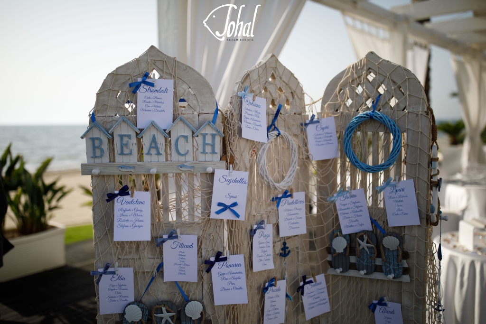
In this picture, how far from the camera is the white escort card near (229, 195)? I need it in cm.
Roughly 100.6 centimetres

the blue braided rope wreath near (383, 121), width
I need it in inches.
Roughly 7.2 inches

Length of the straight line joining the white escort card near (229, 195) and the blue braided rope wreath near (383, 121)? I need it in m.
Roughly 0.542 metres

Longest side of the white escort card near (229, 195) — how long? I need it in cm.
Roughly 13.7 centimetres

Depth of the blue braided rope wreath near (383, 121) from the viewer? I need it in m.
Roughly 1.121 metres

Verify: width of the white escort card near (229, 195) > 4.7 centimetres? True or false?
True

